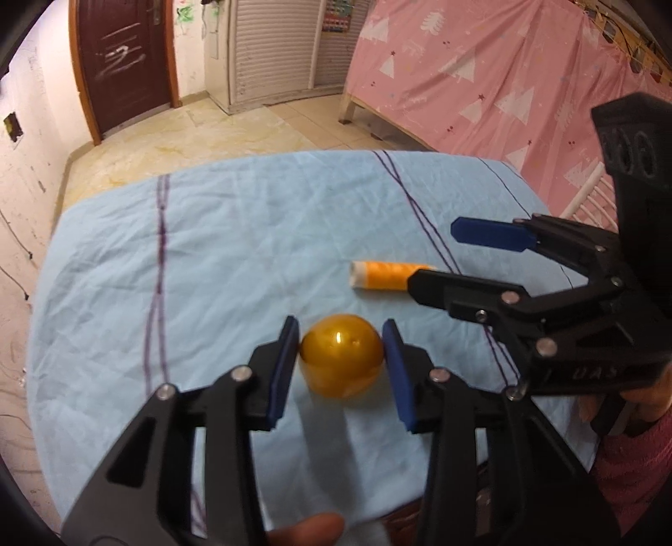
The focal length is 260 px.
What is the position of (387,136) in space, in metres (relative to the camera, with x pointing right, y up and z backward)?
(0.336, 0.923, -1.676)

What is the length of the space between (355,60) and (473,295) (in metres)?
1.854

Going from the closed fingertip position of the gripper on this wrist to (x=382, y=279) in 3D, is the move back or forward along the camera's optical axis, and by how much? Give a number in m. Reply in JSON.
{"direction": "forward", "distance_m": 0.019}

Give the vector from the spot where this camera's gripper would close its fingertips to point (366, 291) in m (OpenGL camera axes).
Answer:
(0.016, 0.019, -0.028)

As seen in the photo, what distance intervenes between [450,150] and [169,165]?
165.2 cm

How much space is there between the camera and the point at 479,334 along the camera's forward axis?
154mm

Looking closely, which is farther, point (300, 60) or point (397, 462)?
point (300, 60)

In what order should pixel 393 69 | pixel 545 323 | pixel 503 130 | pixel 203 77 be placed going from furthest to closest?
pixel 203 77
pixel 393 69
pixel 503 130
pixel 545 323

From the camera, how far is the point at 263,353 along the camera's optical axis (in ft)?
0.290

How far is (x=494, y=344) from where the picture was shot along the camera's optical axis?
151 mm

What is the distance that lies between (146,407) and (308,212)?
15.9cm

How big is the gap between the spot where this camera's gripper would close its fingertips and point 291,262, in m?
0.055

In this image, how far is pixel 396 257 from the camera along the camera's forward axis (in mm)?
177

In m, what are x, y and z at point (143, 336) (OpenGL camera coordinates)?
(-0.114, -0.041, -0.114)

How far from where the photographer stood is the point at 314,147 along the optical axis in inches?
59.79

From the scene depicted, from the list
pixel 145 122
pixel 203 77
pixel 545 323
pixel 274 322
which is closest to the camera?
pixel 545 323

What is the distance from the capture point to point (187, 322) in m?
0.126

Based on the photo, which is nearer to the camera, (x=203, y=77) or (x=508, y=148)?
(x=508, y=148)

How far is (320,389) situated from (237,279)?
0.080 m

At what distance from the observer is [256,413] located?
6.3 centimetres

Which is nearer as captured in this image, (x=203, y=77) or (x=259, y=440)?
(x=259, y=440)

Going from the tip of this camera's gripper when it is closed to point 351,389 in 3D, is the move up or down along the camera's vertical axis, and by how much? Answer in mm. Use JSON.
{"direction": "down", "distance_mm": 19}

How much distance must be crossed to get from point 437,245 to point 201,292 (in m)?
0.169

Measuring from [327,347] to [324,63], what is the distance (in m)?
2.476

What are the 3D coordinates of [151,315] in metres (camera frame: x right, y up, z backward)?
(-0.112, -0.030, -0.122)

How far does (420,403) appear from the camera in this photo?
0.226 feet

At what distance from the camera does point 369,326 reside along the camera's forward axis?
110 millimetres
